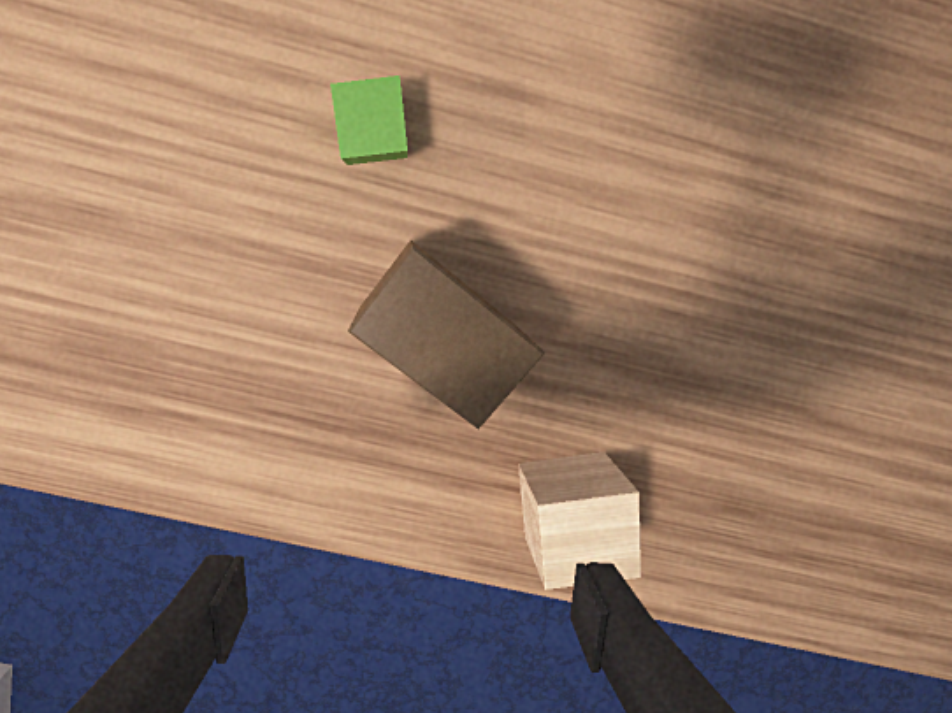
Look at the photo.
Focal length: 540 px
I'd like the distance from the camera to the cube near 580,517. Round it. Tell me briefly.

The camera is 10 inches from the cube near 580,517.

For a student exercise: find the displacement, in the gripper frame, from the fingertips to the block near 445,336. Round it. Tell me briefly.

I'd say 1 inch to the right, 2 inches up and 3 inches forward.

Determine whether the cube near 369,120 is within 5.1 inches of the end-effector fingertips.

no

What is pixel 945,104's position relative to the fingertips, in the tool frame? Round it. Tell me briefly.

About 10 inches to the right, 6 inches up and 6 inches forward.

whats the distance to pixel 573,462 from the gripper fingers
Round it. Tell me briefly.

7 inches in a straight line.

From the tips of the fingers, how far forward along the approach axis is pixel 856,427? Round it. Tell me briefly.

Approx. 6 inches.

